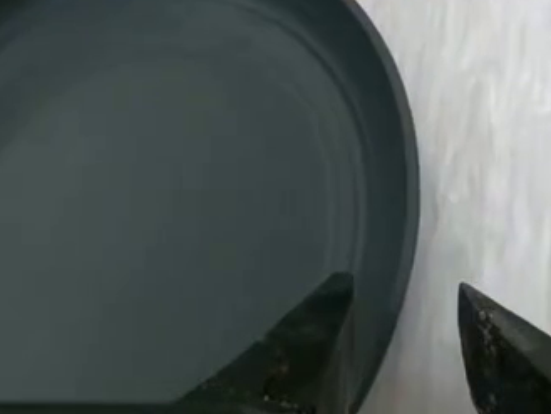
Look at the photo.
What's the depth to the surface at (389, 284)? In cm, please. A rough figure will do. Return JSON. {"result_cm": 13}
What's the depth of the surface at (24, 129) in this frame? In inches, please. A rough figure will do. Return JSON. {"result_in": 8}
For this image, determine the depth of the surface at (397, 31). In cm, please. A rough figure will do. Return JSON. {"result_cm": 17}
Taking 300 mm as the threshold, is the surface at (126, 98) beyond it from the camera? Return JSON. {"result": false}
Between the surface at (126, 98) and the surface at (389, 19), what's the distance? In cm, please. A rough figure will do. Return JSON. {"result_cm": 9}
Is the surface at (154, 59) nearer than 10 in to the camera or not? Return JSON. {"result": true}
